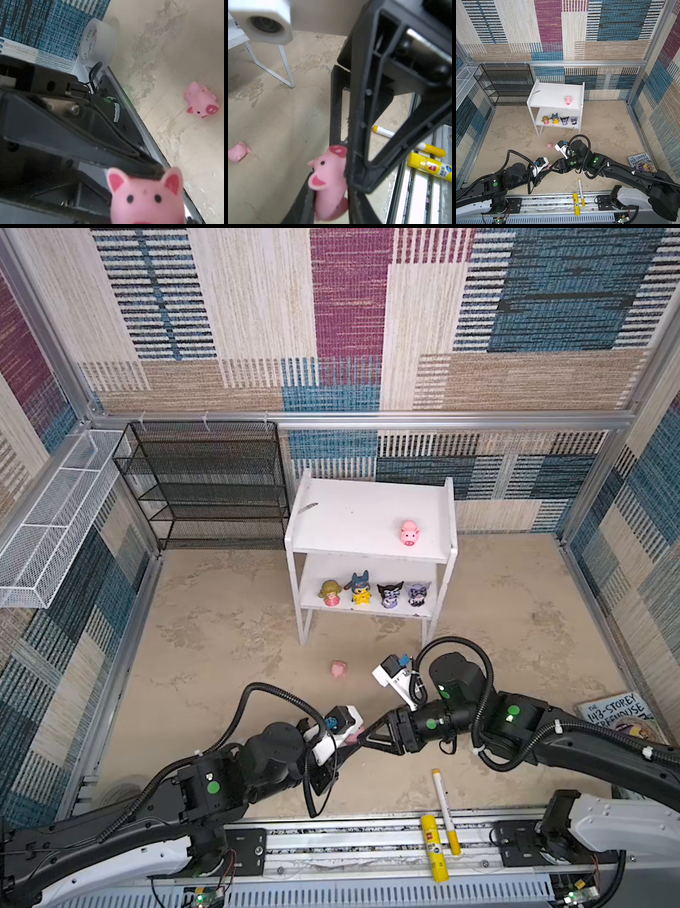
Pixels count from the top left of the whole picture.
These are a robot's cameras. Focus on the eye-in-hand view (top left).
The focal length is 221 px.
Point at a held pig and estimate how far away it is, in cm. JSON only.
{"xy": [145, 213], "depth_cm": 8.5}
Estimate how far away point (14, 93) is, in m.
0.109
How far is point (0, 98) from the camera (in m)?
0.110
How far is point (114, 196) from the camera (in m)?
0.095
